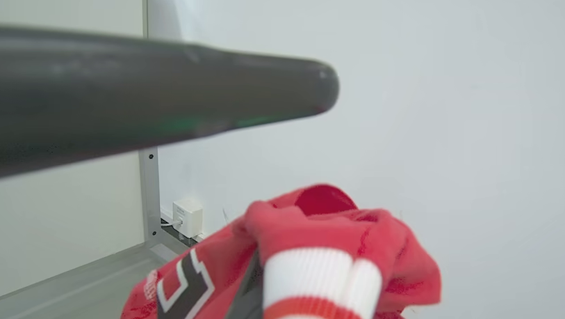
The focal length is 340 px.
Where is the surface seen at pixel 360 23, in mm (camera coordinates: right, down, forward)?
(100, -171, 463)

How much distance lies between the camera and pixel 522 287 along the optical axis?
37.9 cm

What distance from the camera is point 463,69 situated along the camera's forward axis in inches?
15.63

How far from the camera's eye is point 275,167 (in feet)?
1.893

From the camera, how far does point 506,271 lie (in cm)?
38.8

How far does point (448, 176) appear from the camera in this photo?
1.376 ft

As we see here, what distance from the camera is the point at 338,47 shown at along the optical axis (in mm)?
483

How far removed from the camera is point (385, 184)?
0.469m

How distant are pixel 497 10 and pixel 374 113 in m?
0.169

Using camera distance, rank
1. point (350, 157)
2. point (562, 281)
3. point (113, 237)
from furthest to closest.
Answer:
point (113, 237) > point (350, 157) > point (562, 281)

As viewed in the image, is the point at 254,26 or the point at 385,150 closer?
the point at 385,150

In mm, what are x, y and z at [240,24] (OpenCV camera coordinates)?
(-65, -207, 575)

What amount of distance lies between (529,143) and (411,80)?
15.2 cm

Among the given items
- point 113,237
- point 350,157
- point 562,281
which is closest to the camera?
point 562,281

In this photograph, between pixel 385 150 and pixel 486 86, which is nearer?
pixel 486 86

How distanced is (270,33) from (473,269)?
1.443 feet

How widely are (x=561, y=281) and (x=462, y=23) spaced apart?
314mm

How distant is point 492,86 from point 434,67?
68 millimetres

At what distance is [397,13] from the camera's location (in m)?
0.432

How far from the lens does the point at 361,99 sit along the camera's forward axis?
0.475 metres

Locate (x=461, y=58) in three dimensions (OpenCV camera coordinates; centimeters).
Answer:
(20.2, -11.2, 39.6)

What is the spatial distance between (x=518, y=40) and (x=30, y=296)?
2.603ft
